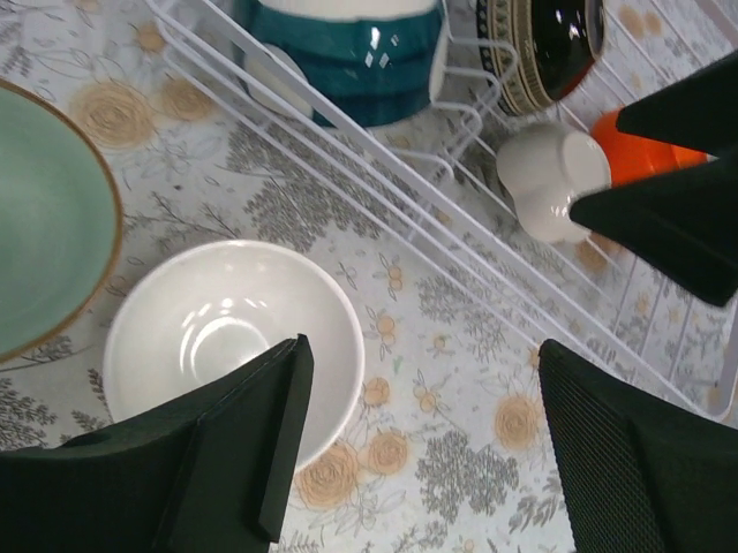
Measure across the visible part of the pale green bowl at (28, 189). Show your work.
Real span ≈ 10.4 cm
Opposite edges: (29, 93), (29, 348)
Span in the image = 348 - 93 = 255 px
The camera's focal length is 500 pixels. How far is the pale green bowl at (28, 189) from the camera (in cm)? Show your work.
Depth = focal length × real span / span in the image = 500 × 10.4 / 255 = 20.4 cm
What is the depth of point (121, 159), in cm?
27.0
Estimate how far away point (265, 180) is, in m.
0.307
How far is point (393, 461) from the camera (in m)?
0.321
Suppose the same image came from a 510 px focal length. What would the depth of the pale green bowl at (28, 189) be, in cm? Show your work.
Depth = focal length × real span / span in the image = 510 × 10.4 / 255 = 20.8 cm
